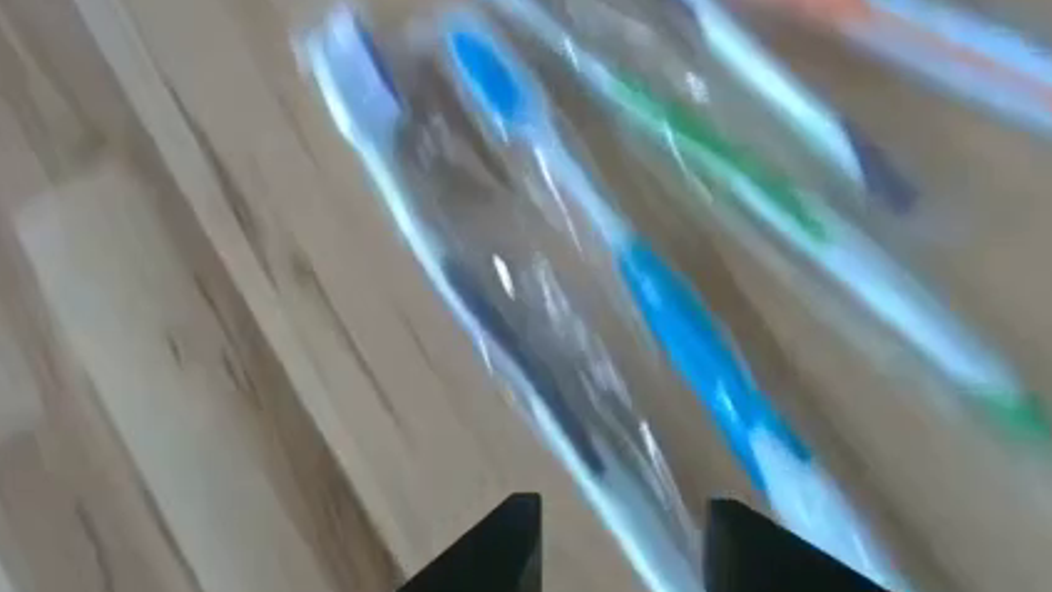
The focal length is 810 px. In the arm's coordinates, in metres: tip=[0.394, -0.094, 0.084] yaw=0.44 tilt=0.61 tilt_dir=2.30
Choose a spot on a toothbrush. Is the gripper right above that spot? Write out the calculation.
Toothbrush: pixel (344, 60)
Where the gripper would land: (668, 565)
Offset right in the picture: about -0.074 m
Offset up in the picture: about 0.123 m
Picture right, in the arm's axes = (cos(yaw), sin(yaw)) = (cos(0.44), sin(0.44)) = (0.905, 0.426)
Picture up, in the arm's axes = (-sin(yaw), cos(yaw)) = (-0.426, 0.905)
Move = offset right * picture right + offset up * picture up = -0.074 * (0.905, 0.426) + 0.123 * (-0.426, 0.905) = (-0.119, 0.080) m
Target = tip + move = (0.394, -0.094) + (-0.119, 0.080) = (0.275, -0.014) m
Distance to move = sqrt((-0.119)^2 + 0.080^2) = 0.143 m
Lined up (within 0.02 m)? 0.143 >= 0.02, so no
